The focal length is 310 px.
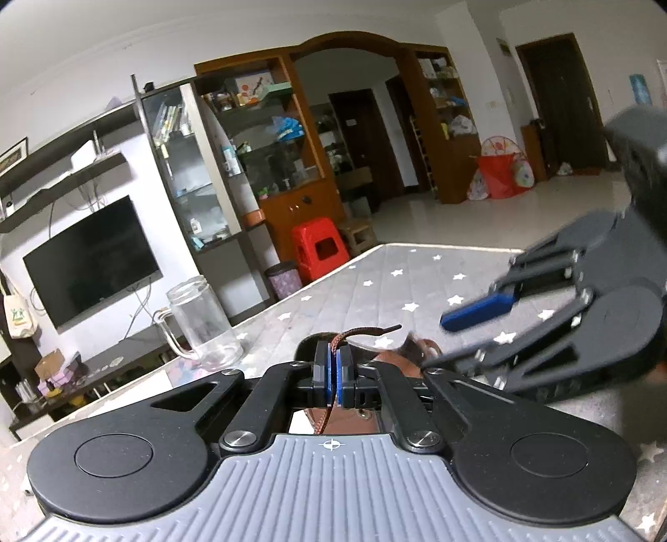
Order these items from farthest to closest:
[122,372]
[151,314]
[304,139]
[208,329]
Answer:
[304,139]
[151,314]
[122,372]
[208,329]

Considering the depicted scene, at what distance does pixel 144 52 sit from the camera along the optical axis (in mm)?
1715

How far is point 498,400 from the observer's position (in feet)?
0.237

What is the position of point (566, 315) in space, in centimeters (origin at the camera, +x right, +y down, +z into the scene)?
(12.9, 2.3, 13.3)

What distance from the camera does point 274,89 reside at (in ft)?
7.778

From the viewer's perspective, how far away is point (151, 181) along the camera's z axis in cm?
198.5

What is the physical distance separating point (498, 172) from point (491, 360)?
3826mm

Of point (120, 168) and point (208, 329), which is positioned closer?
point (208, 329)

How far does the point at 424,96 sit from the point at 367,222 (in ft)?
6.676

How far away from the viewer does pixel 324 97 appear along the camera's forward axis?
14.680 ft

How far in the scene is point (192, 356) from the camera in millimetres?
499

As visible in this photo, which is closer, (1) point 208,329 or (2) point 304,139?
(1) point 208,329

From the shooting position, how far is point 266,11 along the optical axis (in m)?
2.143

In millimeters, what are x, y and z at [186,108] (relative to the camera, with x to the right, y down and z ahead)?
(-966, -1104, 1710)

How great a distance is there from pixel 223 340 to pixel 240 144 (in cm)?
234.7

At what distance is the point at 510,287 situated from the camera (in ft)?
0.643

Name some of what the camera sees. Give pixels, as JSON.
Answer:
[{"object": "brown shoelace", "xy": [362, 332]}]

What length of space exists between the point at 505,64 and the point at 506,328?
4.648 metres
